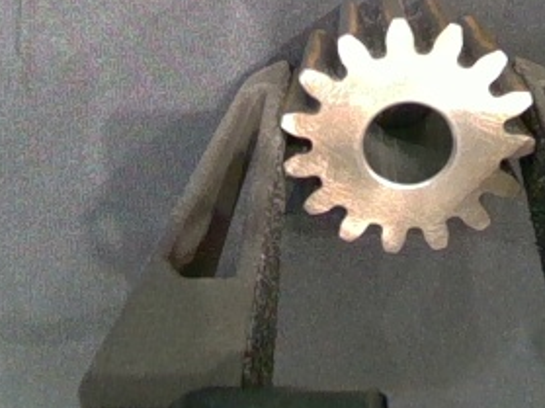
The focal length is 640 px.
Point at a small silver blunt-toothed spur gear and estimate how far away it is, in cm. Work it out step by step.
Pixel: (450, 149)
Endpoints: (291, 88), (517, 157)
Span in pixels = √((517 - 291)² + (157 - 88)²) = 236 px
Real span ≈ 3.8 cm
Distance = focal length × real span / span in pixels = 640 × 3.8 / 236 = 10.3 cm
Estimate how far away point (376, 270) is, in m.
0.14
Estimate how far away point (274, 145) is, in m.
0.10
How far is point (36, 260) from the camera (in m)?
0.14
